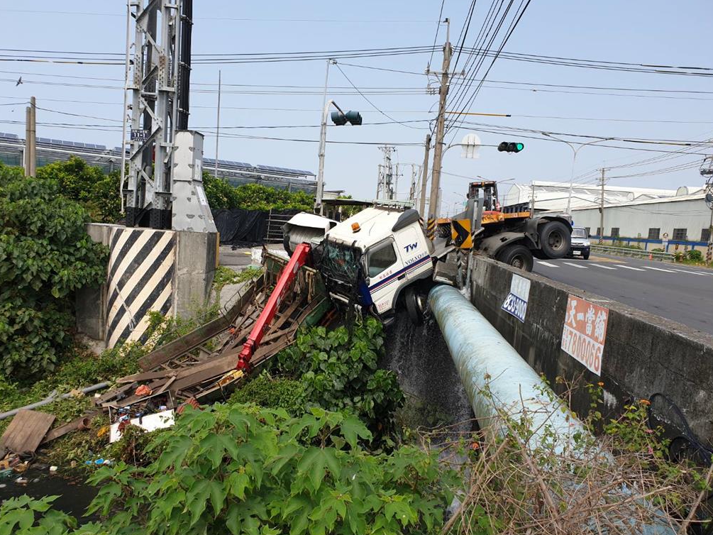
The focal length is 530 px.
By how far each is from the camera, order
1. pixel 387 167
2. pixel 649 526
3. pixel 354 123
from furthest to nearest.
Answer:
pixel 387 167 → pixel 354 123 → pixel 649 526

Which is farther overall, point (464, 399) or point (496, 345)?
point (464, 399)

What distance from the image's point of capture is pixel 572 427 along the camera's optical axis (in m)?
3.50

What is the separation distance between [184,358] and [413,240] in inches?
186

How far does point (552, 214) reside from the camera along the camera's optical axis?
13.1 meters

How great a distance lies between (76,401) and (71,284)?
250cm

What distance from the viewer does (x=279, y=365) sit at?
8.91 metres

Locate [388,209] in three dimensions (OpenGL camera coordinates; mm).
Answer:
(653, 1181, -10853)

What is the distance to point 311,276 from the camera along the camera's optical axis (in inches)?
407

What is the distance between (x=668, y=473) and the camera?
8.99 feet

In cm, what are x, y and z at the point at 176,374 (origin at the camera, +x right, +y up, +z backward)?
(-297, -176, -879)

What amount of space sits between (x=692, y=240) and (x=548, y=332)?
50.0 metres

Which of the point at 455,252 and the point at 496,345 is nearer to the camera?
the point at 496,345

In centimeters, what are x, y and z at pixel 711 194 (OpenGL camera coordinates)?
(2792, 578, -4170)

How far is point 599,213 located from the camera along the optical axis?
63.8 meters

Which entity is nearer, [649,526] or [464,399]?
[649,526]

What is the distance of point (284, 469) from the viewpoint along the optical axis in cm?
296

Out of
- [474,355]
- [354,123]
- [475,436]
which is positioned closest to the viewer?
[475,436]

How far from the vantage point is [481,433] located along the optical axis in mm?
3458

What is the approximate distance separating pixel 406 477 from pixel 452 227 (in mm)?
8248

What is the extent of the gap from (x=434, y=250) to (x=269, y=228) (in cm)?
1102

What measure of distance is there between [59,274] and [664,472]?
10188 millimetres

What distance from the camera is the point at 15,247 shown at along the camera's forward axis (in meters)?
9.53
